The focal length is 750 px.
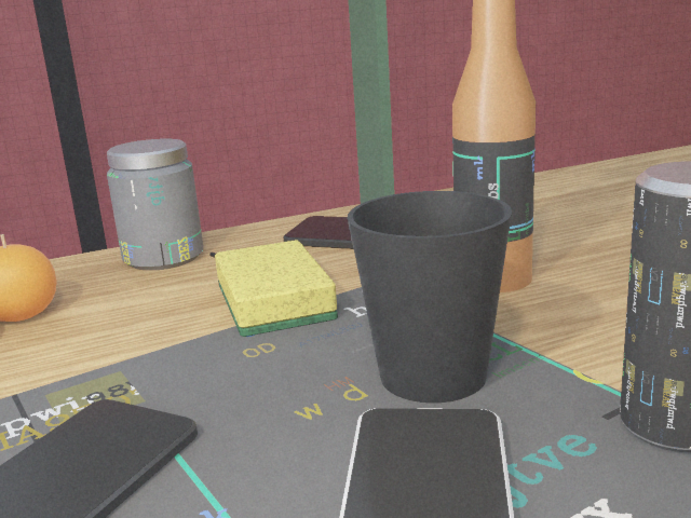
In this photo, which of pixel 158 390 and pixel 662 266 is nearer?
pixel 662 266

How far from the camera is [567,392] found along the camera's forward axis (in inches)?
16.70

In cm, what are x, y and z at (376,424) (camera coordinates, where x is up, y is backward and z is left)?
(-8.6, -39.0, -1.6)

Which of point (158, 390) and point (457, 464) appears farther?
point (158, 390)

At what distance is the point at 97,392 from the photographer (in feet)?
1.51

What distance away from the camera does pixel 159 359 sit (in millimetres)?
496

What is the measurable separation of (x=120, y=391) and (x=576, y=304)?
1.040 feet

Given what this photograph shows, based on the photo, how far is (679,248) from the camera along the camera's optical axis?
329mm

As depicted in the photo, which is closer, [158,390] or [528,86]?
[158,390]

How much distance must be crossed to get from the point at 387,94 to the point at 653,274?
74.69 inches

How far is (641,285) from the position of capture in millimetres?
350

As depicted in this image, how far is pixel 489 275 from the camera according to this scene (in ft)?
1.30

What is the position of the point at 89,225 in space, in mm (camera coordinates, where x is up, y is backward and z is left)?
(113, -2494, 854)

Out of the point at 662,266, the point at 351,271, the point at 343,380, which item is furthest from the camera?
the point at 351,271

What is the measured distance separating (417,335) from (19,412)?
0.24 meters

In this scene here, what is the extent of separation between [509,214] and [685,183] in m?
0.10

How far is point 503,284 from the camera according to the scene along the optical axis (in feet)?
1.85

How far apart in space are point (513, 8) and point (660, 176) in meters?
0.23

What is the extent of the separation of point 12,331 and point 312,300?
22.8 centimetres

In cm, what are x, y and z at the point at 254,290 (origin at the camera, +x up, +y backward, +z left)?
(-2.2, -52.4, 6.4)

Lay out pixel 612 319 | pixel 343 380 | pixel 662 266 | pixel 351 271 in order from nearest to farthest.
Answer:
pixel 662 266, pixel 343 380, pixel 612 319, pixel 351 271

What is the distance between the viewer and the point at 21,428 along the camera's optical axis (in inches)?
16.73

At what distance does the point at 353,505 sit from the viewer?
13.01 inches
